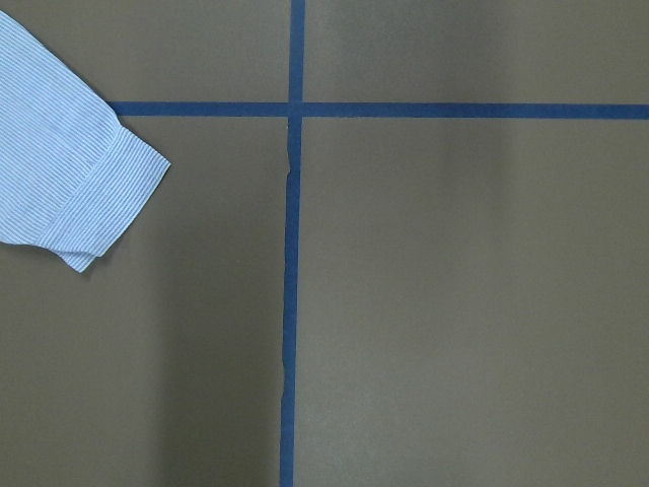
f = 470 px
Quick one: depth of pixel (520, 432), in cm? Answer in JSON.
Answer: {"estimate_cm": 32.7}
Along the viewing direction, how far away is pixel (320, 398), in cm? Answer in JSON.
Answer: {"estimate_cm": 33.5}
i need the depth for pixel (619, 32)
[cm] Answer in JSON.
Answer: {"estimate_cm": 31.4}
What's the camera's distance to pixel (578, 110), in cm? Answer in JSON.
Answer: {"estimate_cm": 31.7}
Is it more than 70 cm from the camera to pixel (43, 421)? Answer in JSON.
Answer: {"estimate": false}
